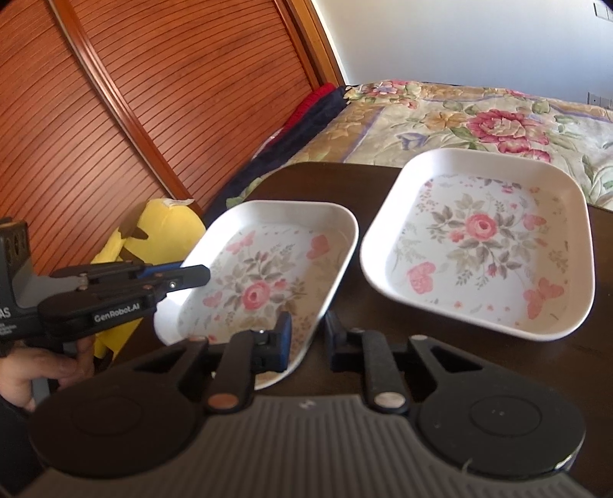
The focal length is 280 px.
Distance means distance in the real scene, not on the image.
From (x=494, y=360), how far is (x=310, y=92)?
1113 mm

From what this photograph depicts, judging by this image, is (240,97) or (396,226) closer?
(396,226)

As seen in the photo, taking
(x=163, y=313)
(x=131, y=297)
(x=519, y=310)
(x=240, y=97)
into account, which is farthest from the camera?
(x=240, y=97)

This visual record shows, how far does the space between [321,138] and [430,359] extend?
855 mm

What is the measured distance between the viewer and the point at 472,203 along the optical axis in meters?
0.183

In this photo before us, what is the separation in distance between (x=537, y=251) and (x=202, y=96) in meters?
0.835

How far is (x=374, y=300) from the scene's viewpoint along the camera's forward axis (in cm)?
17.0

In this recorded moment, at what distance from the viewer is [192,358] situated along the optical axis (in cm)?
7.4

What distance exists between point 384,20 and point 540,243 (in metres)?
1.915

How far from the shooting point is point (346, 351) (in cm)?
9.4

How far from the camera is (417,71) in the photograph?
149.8cm

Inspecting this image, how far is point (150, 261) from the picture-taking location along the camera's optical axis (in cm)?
54.5

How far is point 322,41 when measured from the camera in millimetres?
1596

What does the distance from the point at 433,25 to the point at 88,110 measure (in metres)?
1.790

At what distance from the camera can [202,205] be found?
780mm

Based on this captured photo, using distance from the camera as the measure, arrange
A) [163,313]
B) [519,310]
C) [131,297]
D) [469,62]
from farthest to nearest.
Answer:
[469,62]
[163,313]
[131,297]
[519,310]

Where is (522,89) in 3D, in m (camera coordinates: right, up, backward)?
(1.301, 0.984, -1.130)

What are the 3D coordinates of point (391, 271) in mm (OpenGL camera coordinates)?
(53, -12, -175)

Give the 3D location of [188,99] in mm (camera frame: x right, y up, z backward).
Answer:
(-333, 423, -655)

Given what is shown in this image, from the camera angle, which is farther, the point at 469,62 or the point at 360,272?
the point at 469,62

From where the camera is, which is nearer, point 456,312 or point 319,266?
point 456,312

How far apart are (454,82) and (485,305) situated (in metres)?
1.886

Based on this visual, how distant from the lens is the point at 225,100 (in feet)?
2.441
